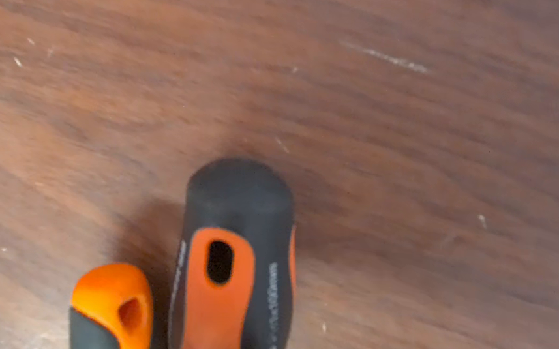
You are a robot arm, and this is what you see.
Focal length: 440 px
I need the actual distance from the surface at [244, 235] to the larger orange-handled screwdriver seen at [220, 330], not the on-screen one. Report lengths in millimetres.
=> ~22 mm.
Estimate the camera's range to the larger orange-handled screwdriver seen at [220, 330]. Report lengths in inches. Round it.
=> ~4 in.
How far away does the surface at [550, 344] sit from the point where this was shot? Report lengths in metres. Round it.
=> ~0.14 m.
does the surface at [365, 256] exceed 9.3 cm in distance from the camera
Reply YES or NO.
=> YES.
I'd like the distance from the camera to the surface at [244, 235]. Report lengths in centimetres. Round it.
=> ~10 cm.
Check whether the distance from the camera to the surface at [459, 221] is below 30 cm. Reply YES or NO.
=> YES.
